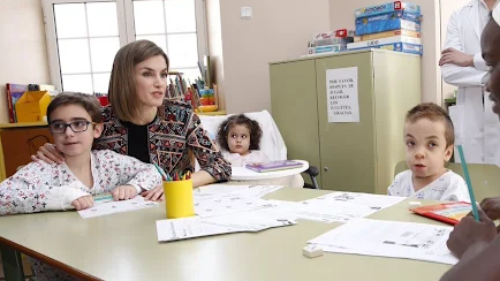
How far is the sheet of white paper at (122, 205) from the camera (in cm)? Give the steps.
Edges: (78, 214), (156, 201)
Physical size ≈ 24.7 cm
Size in pixels = sqrt((156 - 78)^2 + (214 - 201)^2) = 79 px
Focal length ≈ 480 px
Distance = focal length * physical size / size in pixels = 480 * 24.7 / 79 = 150.1 cm
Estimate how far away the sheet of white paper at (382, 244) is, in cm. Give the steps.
Edges: (307, 243), (456, 258)
Physical size ≈ 30.4 cm
Size in pixels = sqrt((456 - 307)^2 + (258 - 243)^2) = 150 px
Distance = focal length * physical size / size in pixels = 480 * 30.4 / 150 = 97.3 cm
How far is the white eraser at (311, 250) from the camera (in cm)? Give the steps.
Edges: (302, 253), (323, 251)
Physical size ≈ 4.0 cm
Size in pixels = sqrt((323 - 302)^2 + (253 - 251)^2) = 21 px
Distance = focal length * physical size / size in pixels = 480 * 4.0 / 21 = 91.4 cm
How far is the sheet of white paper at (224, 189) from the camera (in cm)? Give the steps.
Edges: (193, 191), (248, 187)
Physical size ≈ 20.2 cm
Size in pixels = sqrt((248 - 193)^2 + (191 - 187)^2) = 55 px
Distance = focal length * physical size / size in pixels = 480 * 20.2 / 55 = 176.3 cm
